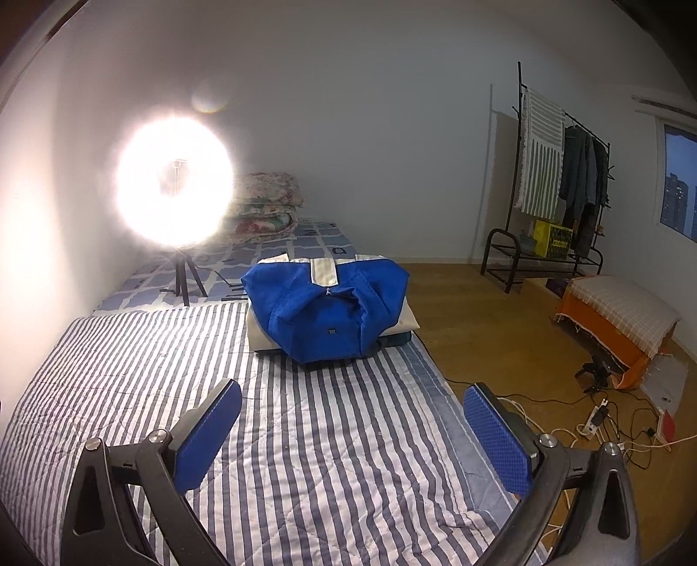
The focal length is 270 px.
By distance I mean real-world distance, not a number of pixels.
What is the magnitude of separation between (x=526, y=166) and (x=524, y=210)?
1.140 ft

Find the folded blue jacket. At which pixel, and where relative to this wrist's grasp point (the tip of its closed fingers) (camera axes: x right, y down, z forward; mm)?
(325, 311), offset (-33, -22, 333)

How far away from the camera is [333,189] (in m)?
1.72

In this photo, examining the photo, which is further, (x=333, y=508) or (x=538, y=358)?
(x=538, y=358)

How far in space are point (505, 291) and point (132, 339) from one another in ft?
6.87

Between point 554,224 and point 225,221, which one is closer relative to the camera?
point 225,221

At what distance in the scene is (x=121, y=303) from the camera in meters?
0.69

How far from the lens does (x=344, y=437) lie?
37.2cm

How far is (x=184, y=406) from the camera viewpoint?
38.0cm

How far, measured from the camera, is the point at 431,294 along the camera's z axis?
1.63m

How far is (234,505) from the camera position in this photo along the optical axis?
25.1 centimetres

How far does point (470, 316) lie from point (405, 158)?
1.19 meters

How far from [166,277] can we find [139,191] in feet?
1.48

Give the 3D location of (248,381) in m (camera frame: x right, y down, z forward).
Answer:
(-0.175, 0.142, 0.459)

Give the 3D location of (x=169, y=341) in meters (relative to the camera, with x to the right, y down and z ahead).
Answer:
(-0.409, 0.090, 0.534)

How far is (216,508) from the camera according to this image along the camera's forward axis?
24.1 centimetres

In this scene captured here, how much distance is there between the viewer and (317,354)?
446 millimetres

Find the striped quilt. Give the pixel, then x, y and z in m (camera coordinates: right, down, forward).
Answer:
(305,457), at (-0.054, 0.218, 0.336)

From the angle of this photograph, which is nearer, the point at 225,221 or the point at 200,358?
the point at 200,358
